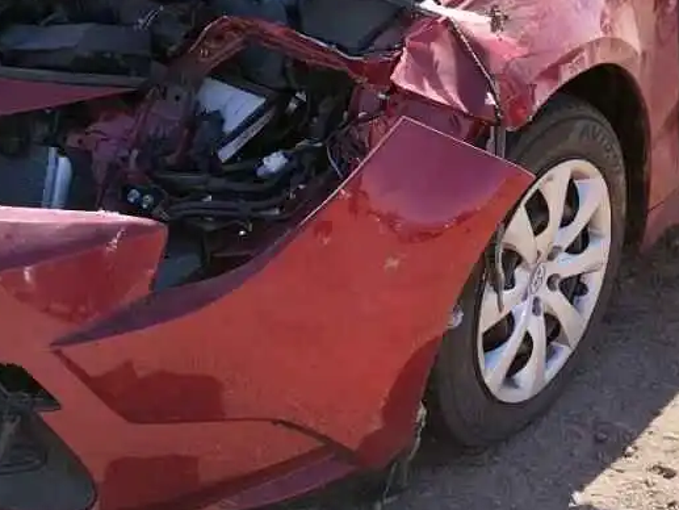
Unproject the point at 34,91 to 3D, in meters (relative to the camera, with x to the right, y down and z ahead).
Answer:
(-0.54, -0.29, 2.26)

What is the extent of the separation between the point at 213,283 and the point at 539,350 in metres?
0.99

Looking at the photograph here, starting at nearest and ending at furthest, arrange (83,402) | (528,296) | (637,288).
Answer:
(83,402)
(528,296)
(637,288)

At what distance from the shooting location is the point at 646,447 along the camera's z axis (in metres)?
2.96

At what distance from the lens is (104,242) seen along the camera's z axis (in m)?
2.05

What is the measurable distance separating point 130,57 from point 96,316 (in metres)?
0.55

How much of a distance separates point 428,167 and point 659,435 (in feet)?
3.59

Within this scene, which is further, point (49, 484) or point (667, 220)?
point (667, 220)

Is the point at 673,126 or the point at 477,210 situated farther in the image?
the point at 673,126

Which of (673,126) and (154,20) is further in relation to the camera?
(673,126)

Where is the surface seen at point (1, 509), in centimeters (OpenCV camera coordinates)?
(-58, 43, 227)

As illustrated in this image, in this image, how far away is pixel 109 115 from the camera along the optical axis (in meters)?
2.37

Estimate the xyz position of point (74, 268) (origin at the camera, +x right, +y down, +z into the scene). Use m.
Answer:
(-0.42, 0.02, 2.04)

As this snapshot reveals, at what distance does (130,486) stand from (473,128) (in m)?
0.87

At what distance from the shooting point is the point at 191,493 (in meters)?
2.34

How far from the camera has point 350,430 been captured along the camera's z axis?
95.2 inches

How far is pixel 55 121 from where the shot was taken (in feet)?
7.83

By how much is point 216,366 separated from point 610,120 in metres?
1.19

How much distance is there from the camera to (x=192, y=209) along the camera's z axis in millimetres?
2225

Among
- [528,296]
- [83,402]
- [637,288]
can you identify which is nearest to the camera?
[83,402]

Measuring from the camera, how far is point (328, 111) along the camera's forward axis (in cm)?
236

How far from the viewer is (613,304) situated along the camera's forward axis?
3.49 m

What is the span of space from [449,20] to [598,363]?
4.03 feet
